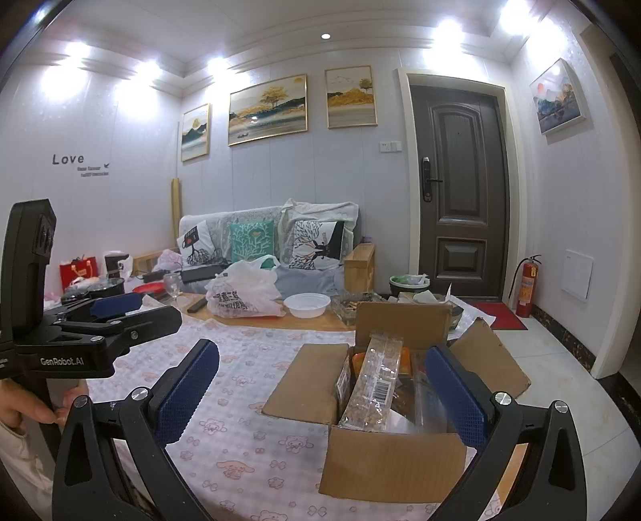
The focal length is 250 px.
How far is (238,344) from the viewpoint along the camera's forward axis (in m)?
0.57

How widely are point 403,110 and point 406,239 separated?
1067 mm

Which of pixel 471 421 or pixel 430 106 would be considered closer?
pixel 471 421

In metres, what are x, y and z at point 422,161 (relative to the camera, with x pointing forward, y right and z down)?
(1.820, 0.874, -0.949)

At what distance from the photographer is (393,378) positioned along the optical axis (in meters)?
0.25

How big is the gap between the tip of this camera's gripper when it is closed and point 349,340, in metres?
0.47

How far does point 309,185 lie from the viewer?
1.92 metres

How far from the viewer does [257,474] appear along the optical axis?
22.8 cm

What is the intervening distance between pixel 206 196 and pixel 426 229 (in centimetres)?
208.5

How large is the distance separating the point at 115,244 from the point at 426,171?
2744 mm

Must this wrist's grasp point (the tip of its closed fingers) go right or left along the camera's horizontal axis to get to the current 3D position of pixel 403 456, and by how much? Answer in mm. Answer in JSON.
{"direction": "right", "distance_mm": 71}

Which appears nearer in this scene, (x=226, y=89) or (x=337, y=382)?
(x=337, y=382)

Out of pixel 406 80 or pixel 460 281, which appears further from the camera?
pixel 460 281

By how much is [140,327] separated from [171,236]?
2632mm

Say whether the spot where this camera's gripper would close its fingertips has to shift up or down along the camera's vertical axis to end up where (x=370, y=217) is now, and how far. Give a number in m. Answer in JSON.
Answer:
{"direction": "up", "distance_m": 0.469}

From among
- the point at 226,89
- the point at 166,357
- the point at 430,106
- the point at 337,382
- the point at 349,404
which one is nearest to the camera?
the point at 349,404

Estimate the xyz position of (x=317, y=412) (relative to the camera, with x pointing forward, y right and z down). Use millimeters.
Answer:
(219, -2, 140)

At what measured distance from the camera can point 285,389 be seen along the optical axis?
0.858 feet

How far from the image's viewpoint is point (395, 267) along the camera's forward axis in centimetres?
190.0

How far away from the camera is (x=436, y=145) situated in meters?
1.75

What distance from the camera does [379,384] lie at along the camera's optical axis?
0.801 ft

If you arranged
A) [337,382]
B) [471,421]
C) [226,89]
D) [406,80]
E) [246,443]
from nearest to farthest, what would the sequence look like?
[471,421]
[337,382]
[246,443]
[406,80]
[226,89]

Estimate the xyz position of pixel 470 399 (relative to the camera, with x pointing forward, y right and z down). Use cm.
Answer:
(6.7, 5.4, 4.5)

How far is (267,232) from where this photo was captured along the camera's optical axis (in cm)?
187.4

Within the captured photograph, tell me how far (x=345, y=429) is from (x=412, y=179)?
1875mm

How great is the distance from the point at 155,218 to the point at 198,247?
0.63m

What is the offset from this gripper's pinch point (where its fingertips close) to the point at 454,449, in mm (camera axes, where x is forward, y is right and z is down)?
(24, 119, 121)
